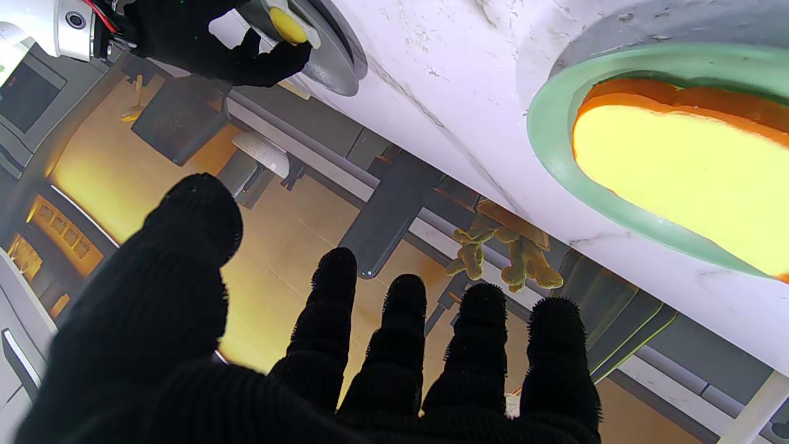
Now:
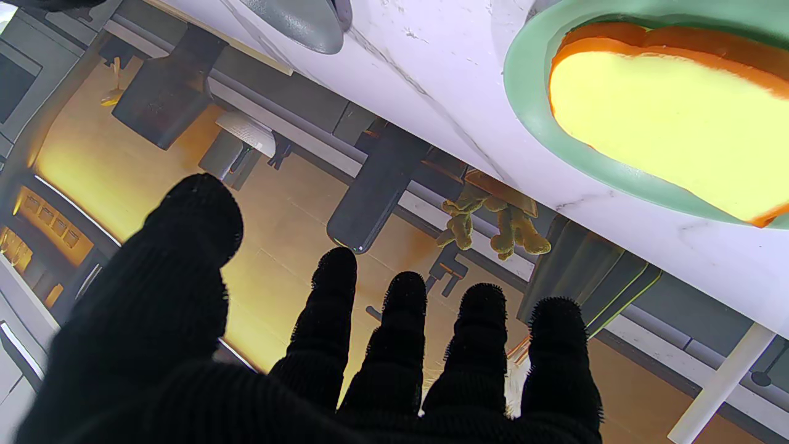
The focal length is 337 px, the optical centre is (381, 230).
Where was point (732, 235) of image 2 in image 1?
[754, 284]
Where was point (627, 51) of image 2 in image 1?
[657, 108]
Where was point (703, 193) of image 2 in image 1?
[728, 245]
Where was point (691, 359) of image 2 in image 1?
[708, 405]
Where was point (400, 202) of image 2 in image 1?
[411, 228]
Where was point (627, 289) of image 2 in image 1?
[641, 329]
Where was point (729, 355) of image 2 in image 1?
[748, 403]
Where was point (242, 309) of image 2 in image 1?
[246, 329]
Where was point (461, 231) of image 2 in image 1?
[471, 261]
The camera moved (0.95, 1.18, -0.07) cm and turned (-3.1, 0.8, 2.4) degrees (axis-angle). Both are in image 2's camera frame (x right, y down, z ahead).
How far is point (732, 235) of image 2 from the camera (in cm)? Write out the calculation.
Match in image 1: (754, 284)
Lens distortion: too large to triangulate
Estimated depth ≈ 25.7 cm
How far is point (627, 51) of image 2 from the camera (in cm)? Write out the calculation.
Match in image 1: (657, 108)
Lens distortion: small
Without the rotation = (657, 108) rotated by (3.1, -0.8, -2.4) degrees = (649, 77)
Shift in y = 77 − 51 = 26 px
Pixels from centre = 77 − 230 = -153 px
Depth = (focal length × move down − pixels from centre × move ahead) ÷ shift = (337 × 1.18 − (-153) × (-0.07)) ÷ 26 = (397.66 − 10.71) ÷ 26 = 386.95 ÷ 26 = 14.9 cm
